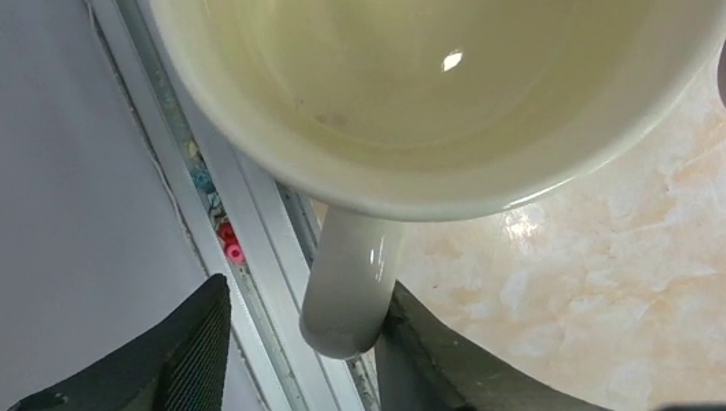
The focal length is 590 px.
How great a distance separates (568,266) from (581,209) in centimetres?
2.0

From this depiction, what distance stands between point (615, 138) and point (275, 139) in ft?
0.172

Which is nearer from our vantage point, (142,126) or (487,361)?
(487,361)

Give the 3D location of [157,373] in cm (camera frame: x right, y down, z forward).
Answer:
(-3.0, 2.4, 8.2)

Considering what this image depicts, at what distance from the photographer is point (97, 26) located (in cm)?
21.7

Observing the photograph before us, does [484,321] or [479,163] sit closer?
[479,163]

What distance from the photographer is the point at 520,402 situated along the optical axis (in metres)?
0.076

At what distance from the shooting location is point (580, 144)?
0.324 feet

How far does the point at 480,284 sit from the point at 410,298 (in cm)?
8.1

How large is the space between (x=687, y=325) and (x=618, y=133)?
14.3 cm

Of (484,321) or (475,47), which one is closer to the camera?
(475,47)

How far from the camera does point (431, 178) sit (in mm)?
100

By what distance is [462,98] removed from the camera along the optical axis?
173mm

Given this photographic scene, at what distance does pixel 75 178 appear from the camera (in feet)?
0.709

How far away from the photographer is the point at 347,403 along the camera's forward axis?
239 mm

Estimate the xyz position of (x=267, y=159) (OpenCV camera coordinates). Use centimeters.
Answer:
(-1.5, -0.7, 9.3)

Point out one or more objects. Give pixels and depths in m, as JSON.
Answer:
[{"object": "cream mug", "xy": [450, 23], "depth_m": 0.173}]

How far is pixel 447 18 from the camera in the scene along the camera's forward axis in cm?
17.3
